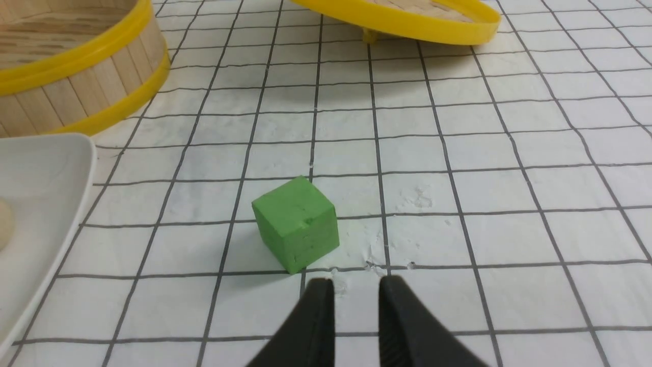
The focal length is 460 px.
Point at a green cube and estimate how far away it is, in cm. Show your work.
Position in the image: (293, 209)
Edge pixels: (276, 188), (319, 257)
Size in the image = √((319 − 276)² + (257 − 188)²) = 81 px
Physical size ≈ 4.7 cm
Depth = focal length × physical size / size in the image = 460 × 4.7 / 81 = 26.7 cm
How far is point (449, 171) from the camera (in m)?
0.323
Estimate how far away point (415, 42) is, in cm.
46.3
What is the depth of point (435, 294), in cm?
25.2
